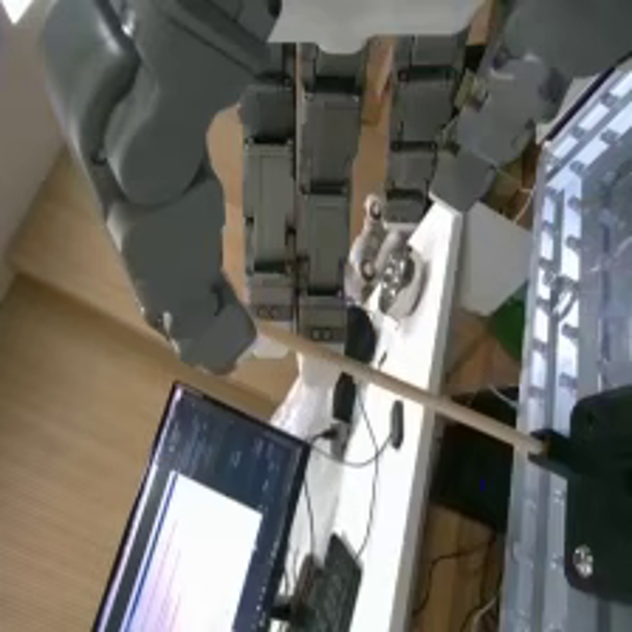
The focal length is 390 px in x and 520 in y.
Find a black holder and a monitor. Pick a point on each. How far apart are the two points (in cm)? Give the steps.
Black holder: at (596, 458), depth ≈ 16.3 cm
Monitor: at (204, 543), depth ≈ 79.6 cm
Offset in the image plane ≈ 47.3 cm
Depth offset = 79.6 − 16.3 = 63.3 cm
Straight-line distance = √(offset in the image plane² + depth offset²) = √(47.3² + 63.3²) = 79.0 cm
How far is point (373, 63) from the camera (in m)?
2.987
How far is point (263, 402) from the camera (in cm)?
250.3
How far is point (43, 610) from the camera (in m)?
2.098
